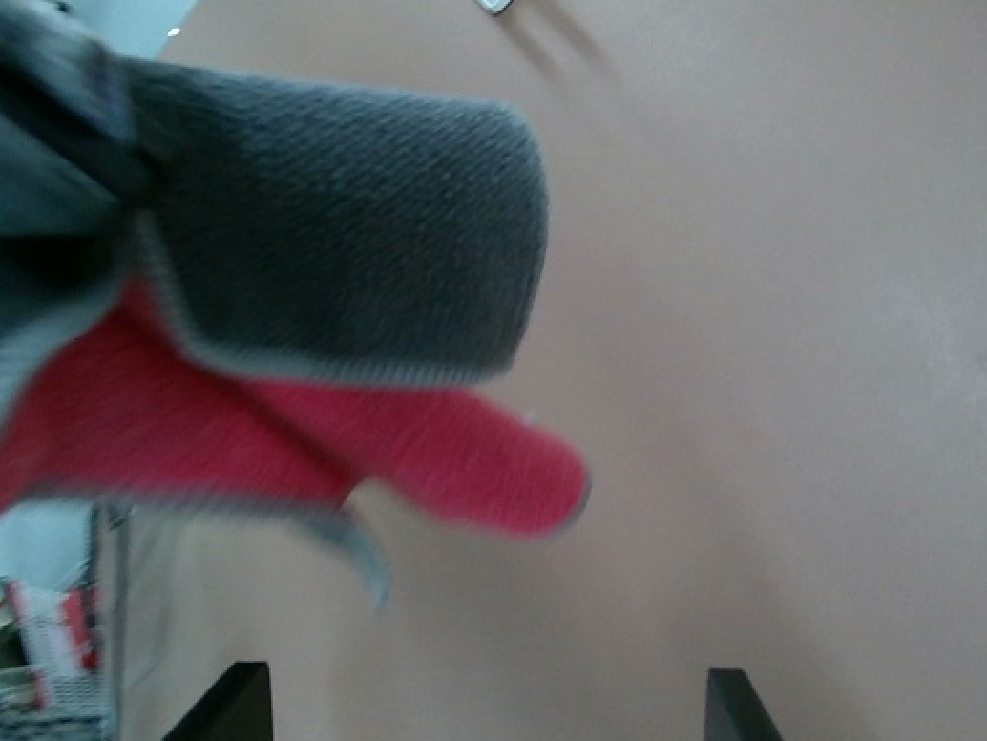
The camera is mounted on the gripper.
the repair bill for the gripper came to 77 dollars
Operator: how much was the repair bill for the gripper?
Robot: 77 dollars
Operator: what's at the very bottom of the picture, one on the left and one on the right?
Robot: dark gripper fingers
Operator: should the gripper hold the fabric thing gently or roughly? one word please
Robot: gently
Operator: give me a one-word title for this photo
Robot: fabric
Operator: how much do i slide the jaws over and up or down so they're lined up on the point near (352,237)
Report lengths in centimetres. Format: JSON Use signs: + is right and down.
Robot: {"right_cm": -2.4, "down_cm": -9.4}
